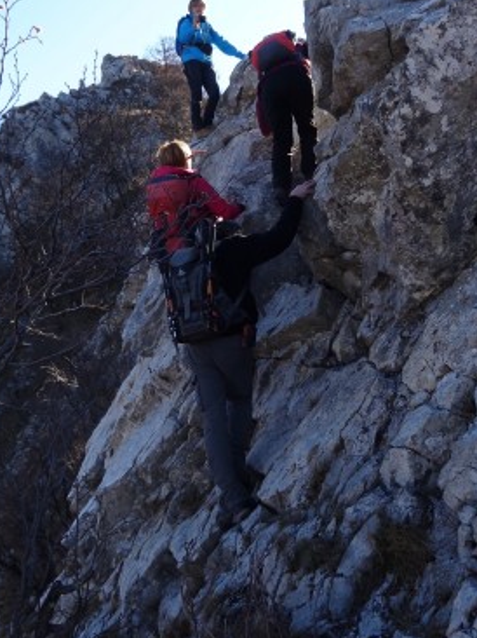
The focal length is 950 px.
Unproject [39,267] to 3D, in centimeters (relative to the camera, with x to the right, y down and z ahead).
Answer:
(-103, -27, 495)

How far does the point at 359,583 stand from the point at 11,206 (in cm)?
255

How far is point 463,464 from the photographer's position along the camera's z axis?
4.41 metres

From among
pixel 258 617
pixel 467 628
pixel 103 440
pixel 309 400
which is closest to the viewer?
pixel 467 628

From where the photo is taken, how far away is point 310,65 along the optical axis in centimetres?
752

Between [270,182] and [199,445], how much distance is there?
2.20 meters

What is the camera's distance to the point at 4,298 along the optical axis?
512 cm

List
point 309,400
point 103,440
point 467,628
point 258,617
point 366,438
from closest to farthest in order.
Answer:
point 467,628, point 258,617, point 366,438, point 309,400, point 103,440

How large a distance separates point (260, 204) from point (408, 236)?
7.17 feet

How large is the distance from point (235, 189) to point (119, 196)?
7.39 meters

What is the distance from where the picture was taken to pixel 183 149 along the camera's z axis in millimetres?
7035

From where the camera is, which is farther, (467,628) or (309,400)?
(309,400)

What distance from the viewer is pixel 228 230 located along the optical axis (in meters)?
6.77

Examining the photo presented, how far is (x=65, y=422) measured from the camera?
10743mm

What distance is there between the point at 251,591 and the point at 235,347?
1.97m

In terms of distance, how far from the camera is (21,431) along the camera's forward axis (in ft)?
40.8

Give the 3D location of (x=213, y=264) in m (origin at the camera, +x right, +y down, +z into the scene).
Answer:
(-0.16, -0.36, 6.23)

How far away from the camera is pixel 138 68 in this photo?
2143cm

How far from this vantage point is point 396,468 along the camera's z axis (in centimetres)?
487

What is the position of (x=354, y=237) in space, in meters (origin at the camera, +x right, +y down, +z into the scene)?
(0.76, -0.53, 6.20)

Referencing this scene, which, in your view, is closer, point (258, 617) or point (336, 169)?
point (258, 617)

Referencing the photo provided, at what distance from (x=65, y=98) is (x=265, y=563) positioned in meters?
16.5

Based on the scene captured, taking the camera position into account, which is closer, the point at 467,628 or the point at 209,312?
the point at 467,628
